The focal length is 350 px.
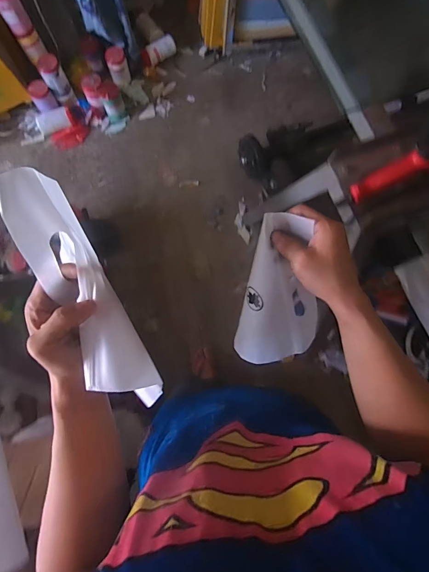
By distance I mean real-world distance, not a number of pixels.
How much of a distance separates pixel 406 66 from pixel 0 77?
1.85m

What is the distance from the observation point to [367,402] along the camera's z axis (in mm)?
426

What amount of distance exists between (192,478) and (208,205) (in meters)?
1.35

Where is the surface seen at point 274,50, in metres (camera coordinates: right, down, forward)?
(0.293, -1.191, 1.647)

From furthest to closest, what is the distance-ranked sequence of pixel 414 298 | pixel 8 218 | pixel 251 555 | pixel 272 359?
pixel 414 298, pixel 272 359, pixel 8 218, pixel 251 555

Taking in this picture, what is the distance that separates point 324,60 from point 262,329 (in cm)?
63.2

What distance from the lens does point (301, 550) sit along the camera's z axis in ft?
0.80

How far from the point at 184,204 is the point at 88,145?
0.57 metres

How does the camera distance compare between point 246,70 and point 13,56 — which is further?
point 246,70

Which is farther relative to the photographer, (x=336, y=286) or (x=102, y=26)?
(x=102, y=26)

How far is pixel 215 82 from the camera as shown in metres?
1.67

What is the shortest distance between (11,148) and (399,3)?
6.206 feet

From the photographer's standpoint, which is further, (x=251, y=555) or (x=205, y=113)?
(x=205, y=113)

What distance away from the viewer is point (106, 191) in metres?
1.58

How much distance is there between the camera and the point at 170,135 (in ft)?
5.37

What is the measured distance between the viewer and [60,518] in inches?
14.04

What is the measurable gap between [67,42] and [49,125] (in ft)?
1.31

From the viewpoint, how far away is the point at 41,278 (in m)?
0.33

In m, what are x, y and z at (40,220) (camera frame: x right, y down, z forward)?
(-0.169, -0.066, 0.323)

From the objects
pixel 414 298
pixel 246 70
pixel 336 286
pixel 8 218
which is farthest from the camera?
pixel 246 70

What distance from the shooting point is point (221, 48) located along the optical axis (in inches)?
63.67

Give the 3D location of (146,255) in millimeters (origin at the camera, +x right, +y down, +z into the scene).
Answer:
(-303, -143, 1488)

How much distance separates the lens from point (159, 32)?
5.336 ft
